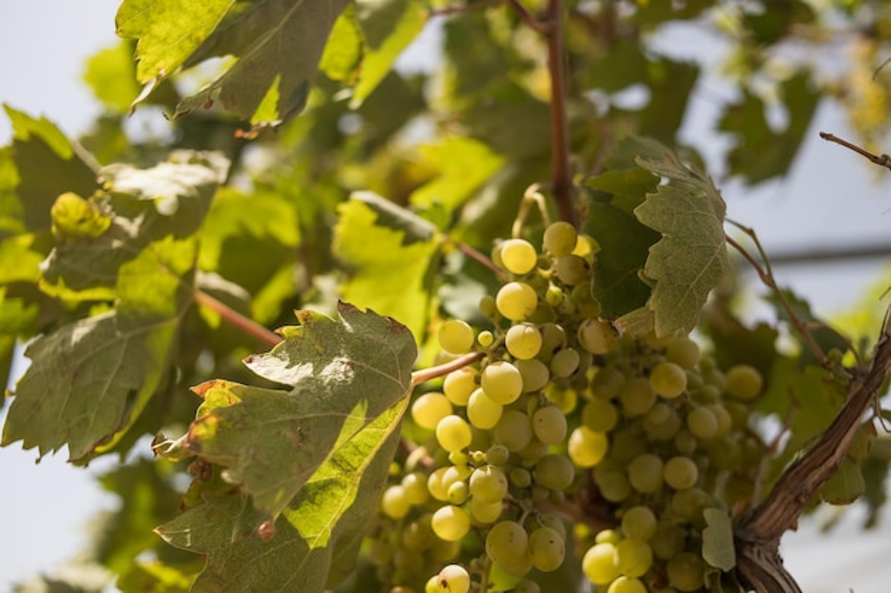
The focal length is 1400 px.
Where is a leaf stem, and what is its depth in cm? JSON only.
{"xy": [238, 319], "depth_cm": 59.0}
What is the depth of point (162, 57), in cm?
48.2
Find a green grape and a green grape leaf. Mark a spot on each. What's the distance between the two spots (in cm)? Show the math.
Green grape: pixel (508, 546), depth ~ 44.1 cm
Green grape leaf: pixel (309, 410), depth ~ 41.7 cm
Gap in the image plane ~ 7.5 cm
Depth gap = 44.1 - 41.7 = 2.4 cm
Straight-line distance = sqrt(gap in the image plane**2 + depth gap**2) = sqrt(7.5**2 + 2.4**2) = 7.9 cm
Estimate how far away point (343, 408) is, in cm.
42.5
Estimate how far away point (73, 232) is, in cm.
53.3
